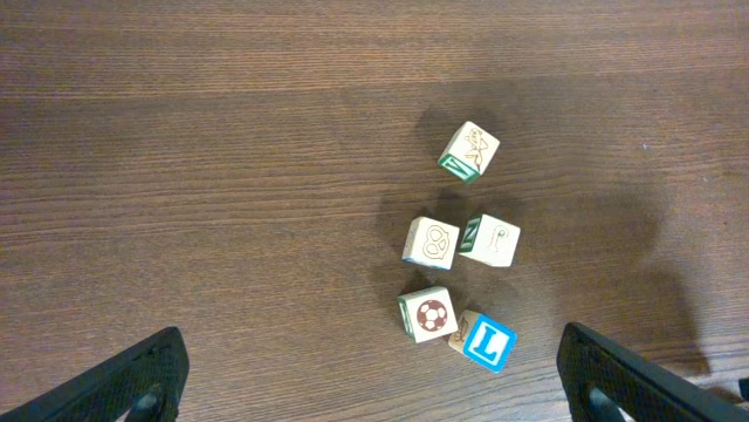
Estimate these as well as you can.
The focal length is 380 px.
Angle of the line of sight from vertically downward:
12°
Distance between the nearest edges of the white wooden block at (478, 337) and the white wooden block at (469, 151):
4 inches
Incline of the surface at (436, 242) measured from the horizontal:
1°
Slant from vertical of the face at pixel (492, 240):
89°
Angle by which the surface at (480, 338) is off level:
2°
